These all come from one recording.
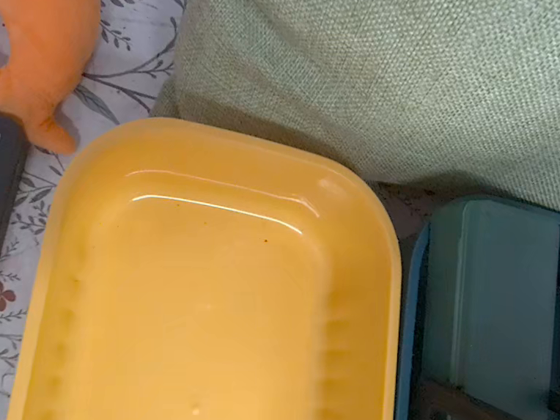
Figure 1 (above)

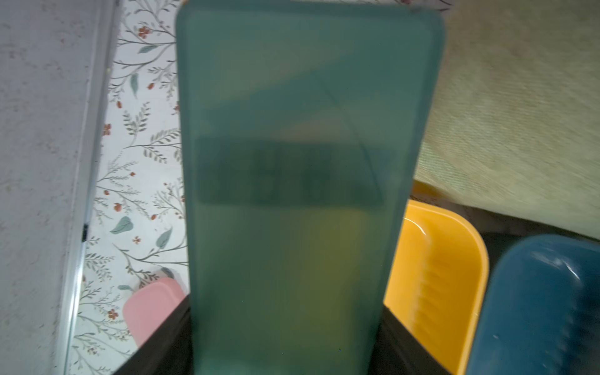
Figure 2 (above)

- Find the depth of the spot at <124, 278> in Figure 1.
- 10.1 inches
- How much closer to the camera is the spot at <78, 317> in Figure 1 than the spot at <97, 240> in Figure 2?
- 1.6 inches
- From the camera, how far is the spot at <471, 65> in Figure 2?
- 4.7 inches
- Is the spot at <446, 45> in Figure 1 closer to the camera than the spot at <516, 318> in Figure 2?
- yep
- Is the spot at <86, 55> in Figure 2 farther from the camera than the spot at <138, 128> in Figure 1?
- yep
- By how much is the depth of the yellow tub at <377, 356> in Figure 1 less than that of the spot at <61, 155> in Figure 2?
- 3.0 inches
